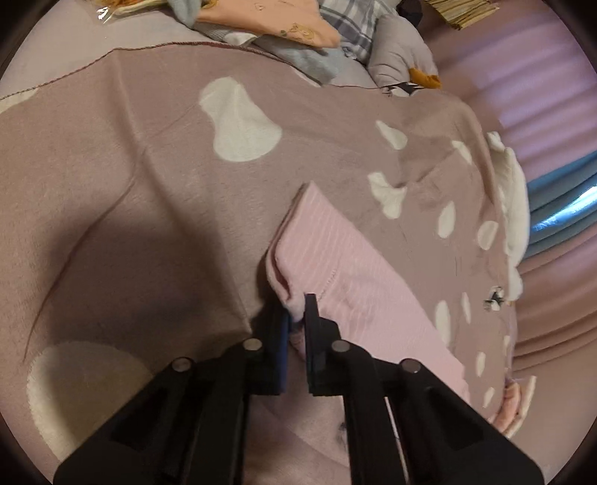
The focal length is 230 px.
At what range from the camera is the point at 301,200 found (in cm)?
13.5

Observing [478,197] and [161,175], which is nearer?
[161,175]

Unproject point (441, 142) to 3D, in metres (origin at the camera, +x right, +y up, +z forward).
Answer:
(0.274, 0.194, 0.347)

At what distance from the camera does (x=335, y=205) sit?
0.540ft

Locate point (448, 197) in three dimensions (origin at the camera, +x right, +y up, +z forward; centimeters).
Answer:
(25.2, 7.8, 32.1)

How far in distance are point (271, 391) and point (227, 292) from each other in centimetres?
4.5

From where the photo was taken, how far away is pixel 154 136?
8.2 centimetres

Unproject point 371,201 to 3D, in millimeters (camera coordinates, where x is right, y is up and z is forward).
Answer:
(68, 39, 205)

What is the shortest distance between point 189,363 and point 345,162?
19.3 cm

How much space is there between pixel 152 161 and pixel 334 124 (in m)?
0.196

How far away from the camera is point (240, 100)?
0.132 m

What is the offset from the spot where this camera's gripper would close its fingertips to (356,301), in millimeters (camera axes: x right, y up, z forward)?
(36, -1, 6)

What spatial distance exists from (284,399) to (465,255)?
1.492ft

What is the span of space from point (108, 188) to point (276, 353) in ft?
0.309

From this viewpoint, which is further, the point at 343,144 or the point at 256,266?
the point at 343,144

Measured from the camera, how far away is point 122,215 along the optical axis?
0.070 metres

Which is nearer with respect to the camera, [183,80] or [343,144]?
[183,80]

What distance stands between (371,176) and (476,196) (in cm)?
32.7

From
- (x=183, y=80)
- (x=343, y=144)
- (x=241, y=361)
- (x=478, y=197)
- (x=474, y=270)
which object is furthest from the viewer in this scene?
(x=474, y=270)

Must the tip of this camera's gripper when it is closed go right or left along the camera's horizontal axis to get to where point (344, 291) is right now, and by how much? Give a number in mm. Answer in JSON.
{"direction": "right", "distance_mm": 27}

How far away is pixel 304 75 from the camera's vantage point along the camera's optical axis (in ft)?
0.740

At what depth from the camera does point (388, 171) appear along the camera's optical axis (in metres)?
0.264

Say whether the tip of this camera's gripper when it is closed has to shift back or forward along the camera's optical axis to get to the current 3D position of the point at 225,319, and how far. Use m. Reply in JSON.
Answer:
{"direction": "back", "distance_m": 0.043}

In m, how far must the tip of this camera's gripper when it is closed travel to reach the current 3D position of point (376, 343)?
0.062

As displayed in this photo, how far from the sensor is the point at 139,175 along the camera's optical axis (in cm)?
7.7

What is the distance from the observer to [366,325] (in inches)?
5.36

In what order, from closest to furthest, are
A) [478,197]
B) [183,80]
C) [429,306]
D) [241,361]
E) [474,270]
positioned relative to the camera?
[241,361] < [183,80] < [429,306] < [478,197] < [474,270]
